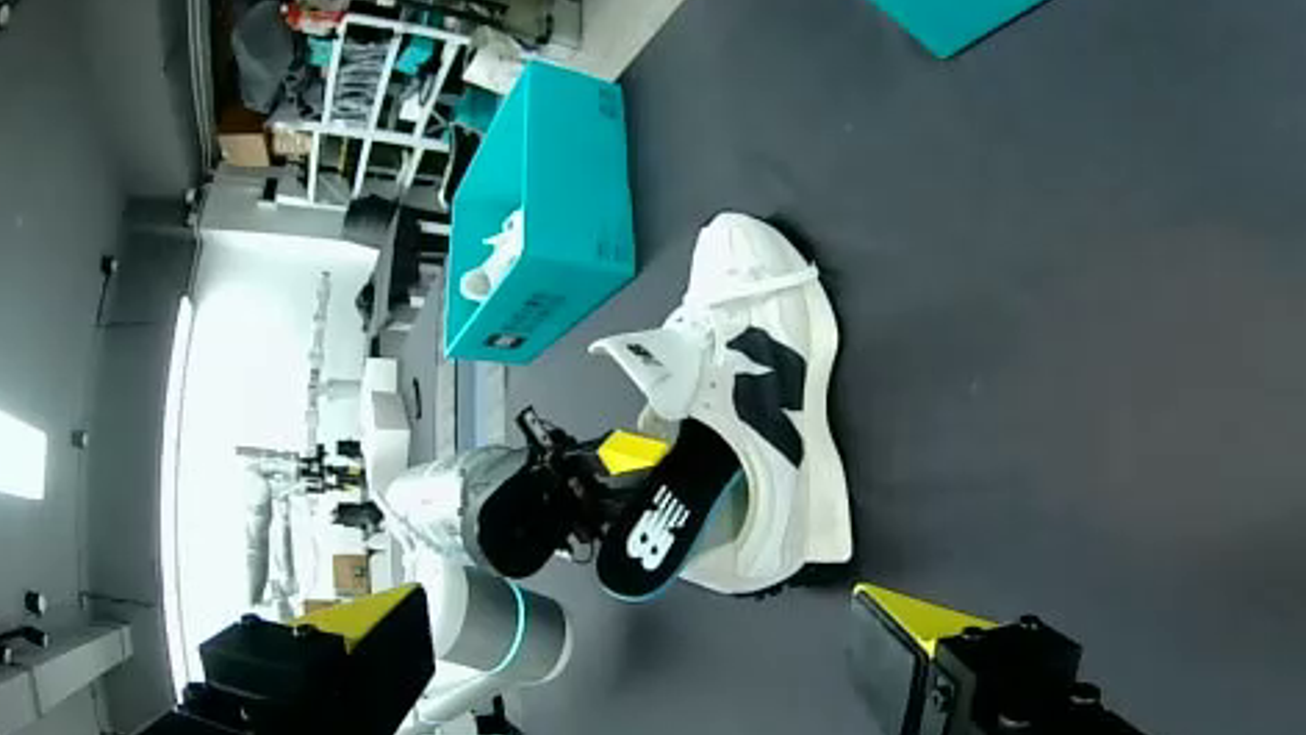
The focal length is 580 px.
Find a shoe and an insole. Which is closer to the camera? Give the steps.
Shoe: pixel (738, 367), depth ≈ 38.2 cm
Insole: pixel (658, 531), depth ≈ 33.0 cm
Compare the depths: 33.0 < 38.2
Closer to the camera: insole
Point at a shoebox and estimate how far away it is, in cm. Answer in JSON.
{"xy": [553, 159], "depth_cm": 63.5}
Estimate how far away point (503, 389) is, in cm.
105.9
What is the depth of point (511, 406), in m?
1.004
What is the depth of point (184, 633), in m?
3.404
